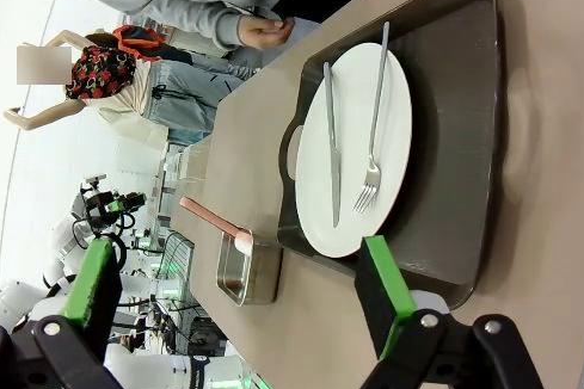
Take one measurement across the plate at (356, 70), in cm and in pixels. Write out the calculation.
True size: about 25.4 cm
Opposite edges: (334, 257), (373, 44)
Size in pixels = sqrt((373 - 334)^2 + (257 - 44)^2) = 217 px
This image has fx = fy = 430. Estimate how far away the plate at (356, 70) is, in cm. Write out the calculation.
Depth = focal length * true size / size in pixels = 430 * 25.4 / 217 = 50.3 cm
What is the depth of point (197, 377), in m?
1.009
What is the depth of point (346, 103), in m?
0.540
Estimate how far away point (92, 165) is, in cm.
407.3
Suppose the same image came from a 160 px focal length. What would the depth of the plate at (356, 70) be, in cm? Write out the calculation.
Depth = focal length * true size / size in pixels = 160 * 25.4 / 217 = 18.7 cm
